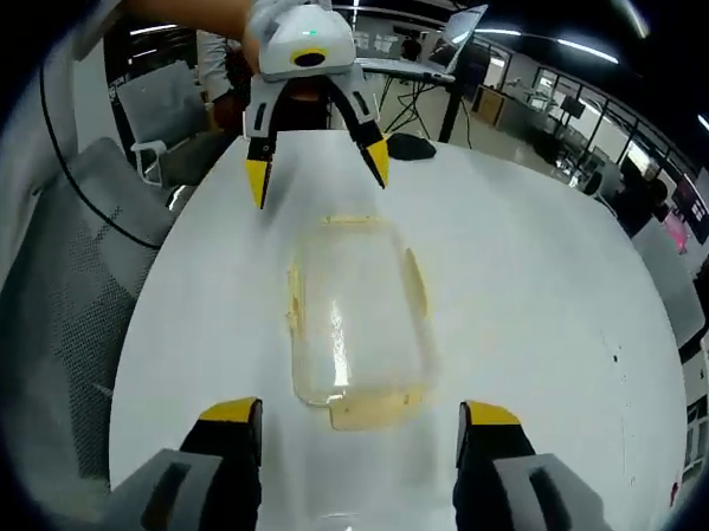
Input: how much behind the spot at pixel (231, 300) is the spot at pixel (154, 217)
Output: Around 4.2 centimeters deeper.
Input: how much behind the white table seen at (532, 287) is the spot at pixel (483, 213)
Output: Around 7.8 centimeters deeper.
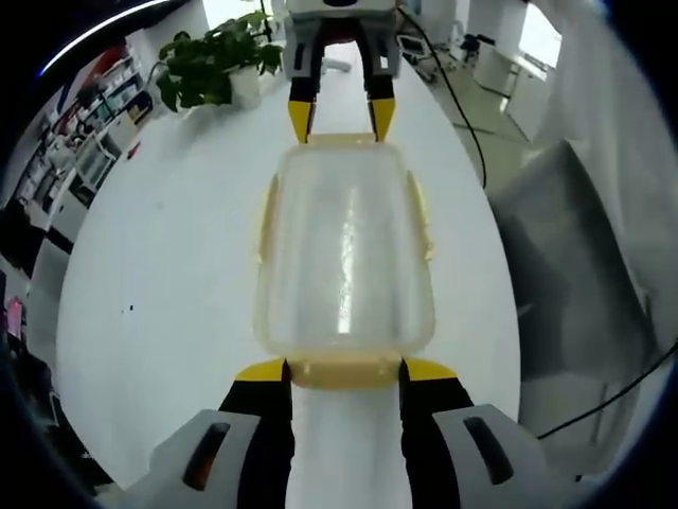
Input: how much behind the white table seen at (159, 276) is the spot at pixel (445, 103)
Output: Around 160.1 centimeters deeper.
